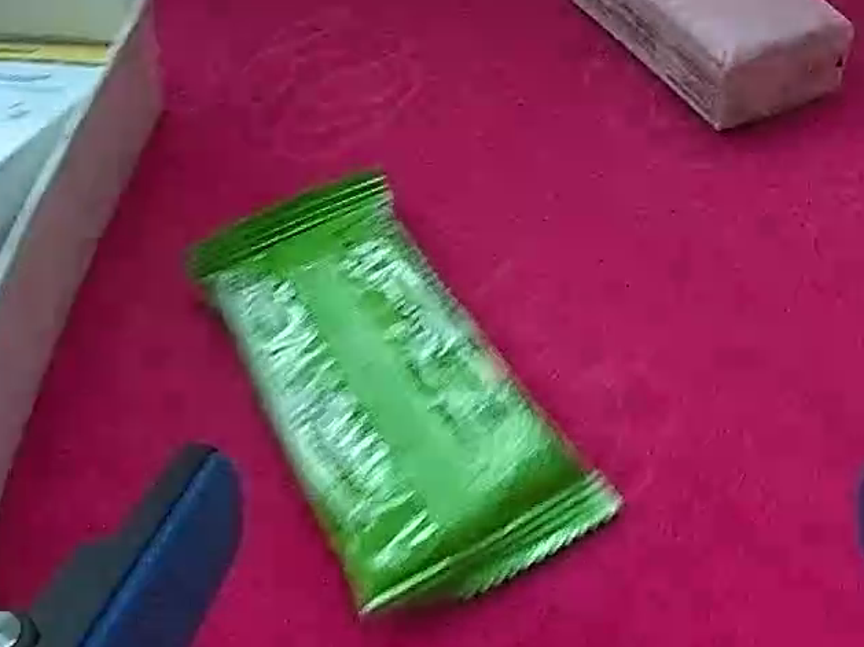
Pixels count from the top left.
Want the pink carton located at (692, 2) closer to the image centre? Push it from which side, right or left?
Right
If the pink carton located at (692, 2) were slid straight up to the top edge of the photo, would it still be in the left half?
No
